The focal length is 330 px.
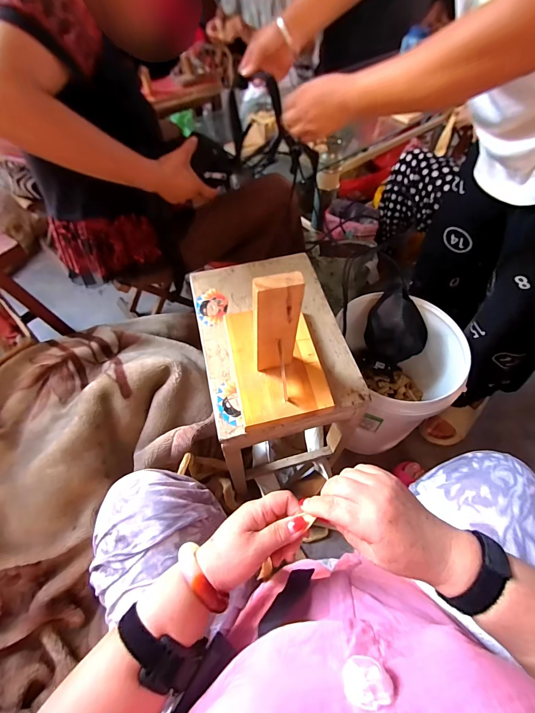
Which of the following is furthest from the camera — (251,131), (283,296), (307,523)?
(251,131)

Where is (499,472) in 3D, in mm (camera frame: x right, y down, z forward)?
(307, 153, 436)

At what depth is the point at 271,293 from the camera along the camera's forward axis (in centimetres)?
37.5

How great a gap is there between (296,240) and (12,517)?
0.858 meters

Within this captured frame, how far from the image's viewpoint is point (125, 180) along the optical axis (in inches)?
23.15

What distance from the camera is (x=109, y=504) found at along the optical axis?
1.443ft

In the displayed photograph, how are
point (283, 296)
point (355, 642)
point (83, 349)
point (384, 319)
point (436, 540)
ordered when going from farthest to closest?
1. point (83, 349)
2. point (384, 319)
3. point (283, 296)
4. point (436, 540)
5. point (355, 642)

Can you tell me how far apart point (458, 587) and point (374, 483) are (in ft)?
0.344

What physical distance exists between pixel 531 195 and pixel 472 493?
1.606 ft

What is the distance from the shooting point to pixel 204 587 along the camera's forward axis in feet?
1.053

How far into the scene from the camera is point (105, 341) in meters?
0.866

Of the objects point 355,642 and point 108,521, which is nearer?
point 355,642

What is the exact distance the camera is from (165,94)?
46.87 inches

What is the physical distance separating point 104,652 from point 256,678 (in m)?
0.141

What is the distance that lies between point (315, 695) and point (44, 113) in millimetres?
711

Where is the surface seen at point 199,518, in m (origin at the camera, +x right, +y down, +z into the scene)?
(-0.092, 0.220, 0.461)

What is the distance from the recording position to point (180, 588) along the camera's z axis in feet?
1.034

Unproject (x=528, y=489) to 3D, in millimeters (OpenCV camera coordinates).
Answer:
(332, 169, 418)

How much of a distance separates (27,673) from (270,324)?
0.743 meters

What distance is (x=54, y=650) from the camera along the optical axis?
0.620 m

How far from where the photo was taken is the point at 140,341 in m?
0.904

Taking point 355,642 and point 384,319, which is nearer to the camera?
point 355,642
